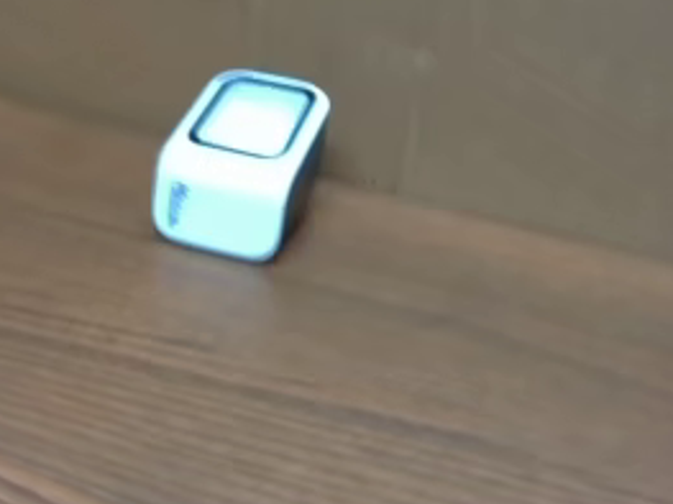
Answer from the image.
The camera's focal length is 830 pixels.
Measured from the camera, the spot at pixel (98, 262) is 51.8 cm away.
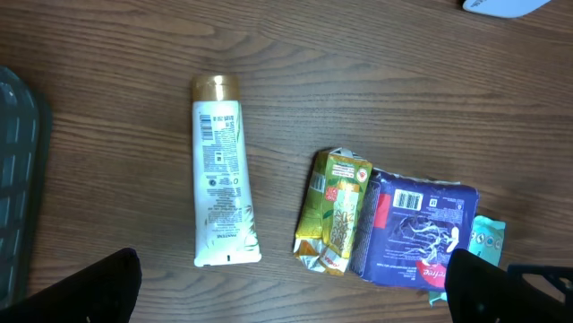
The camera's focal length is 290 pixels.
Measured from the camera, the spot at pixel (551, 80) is 39.0 cm away.
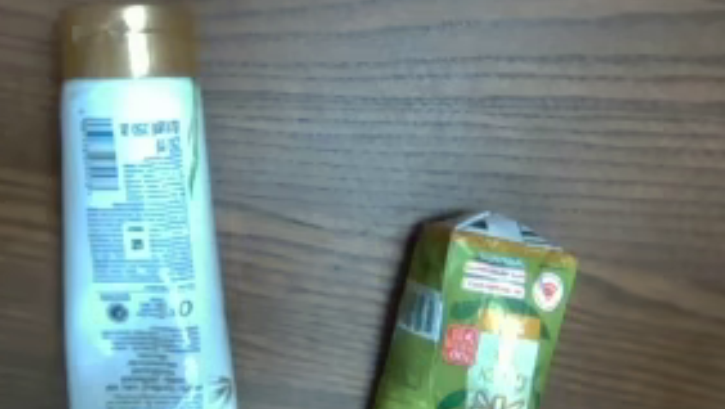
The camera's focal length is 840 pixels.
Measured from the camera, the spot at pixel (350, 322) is 34.9 cm away.
